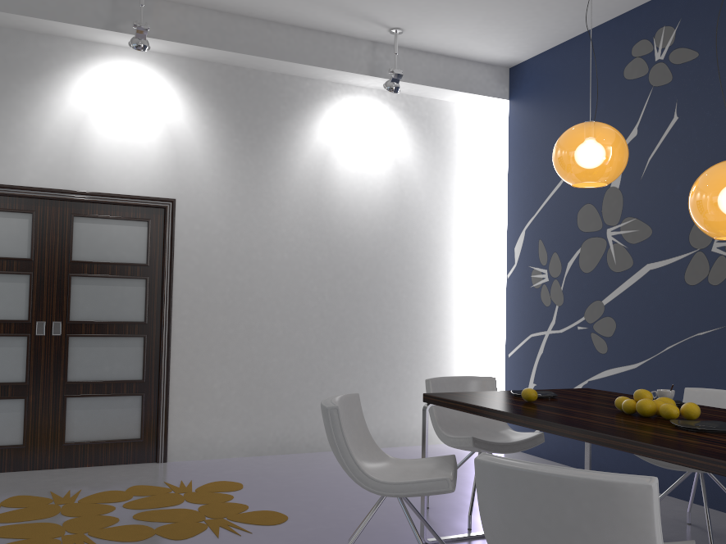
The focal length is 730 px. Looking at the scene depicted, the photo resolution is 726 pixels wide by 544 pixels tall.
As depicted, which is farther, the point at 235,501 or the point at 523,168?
the point at 523,168

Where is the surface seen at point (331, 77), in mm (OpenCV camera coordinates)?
(-273, -1664, 6237)

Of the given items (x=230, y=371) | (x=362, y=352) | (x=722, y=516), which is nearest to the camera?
(x=722, y=516)

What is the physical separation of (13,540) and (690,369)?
13.7 feet

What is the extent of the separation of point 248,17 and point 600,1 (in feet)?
8.71

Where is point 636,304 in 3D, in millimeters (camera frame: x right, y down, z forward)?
(1978, 235, 5269)

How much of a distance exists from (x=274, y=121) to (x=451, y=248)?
2010mm

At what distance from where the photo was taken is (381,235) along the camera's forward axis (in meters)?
6.50

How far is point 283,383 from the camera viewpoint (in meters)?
6.06

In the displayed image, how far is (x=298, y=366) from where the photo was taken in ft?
20.1

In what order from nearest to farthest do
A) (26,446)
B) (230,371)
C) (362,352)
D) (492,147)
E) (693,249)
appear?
1. (693,249)
2. (26,446)
3. (230,371)
4. (362,352)
5. (492,147)

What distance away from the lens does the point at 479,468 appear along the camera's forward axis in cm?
209

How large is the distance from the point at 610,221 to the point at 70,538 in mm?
4222

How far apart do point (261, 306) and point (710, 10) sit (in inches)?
154

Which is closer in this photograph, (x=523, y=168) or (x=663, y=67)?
(x=663, y=67)

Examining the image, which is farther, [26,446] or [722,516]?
[26,446]

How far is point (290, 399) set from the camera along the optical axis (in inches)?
239

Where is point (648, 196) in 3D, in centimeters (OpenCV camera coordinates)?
(204, -54, 521)

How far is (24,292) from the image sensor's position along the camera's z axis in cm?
529

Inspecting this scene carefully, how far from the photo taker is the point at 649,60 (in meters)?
5.26

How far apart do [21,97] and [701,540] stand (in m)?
5.29

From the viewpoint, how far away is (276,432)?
602cm

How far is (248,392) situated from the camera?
19.5 feet
